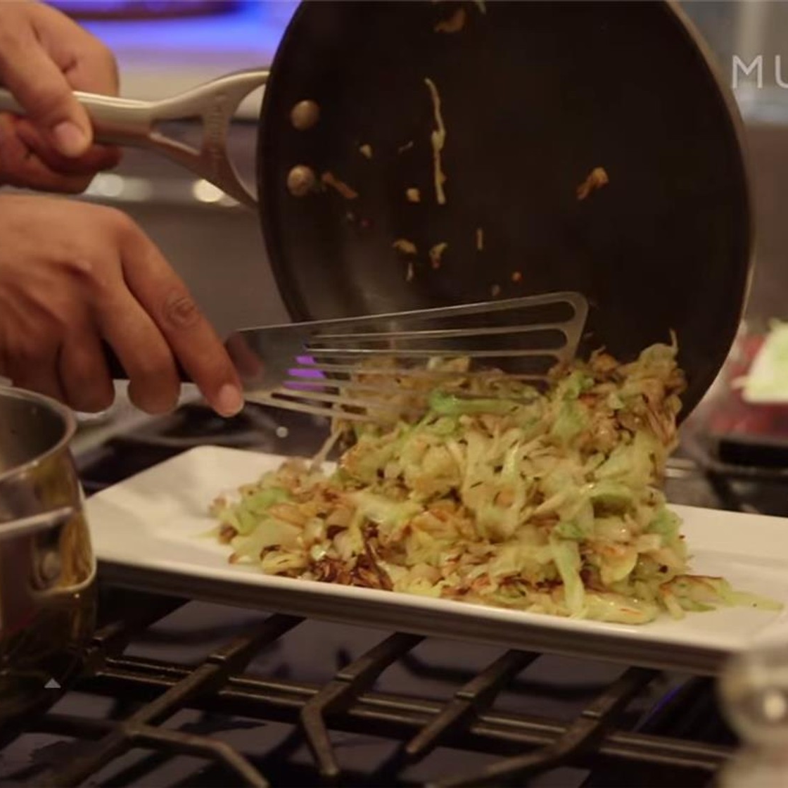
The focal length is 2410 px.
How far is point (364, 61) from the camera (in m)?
1.198
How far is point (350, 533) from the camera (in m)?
1.093
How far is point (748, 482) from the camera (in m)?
1.220
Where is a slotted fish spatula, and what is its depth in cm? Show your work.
Location: (401, 352)
Edges: (243, 376), (582, 325)
Apparent size = sqrt((582 - 243)**2 + (376 - 325)**2) = 343 px
Real size ~ 16.0 cm
Distance = focal length * real size / apparent size = 2410 * 16.0 / 343 = 112.4 cm
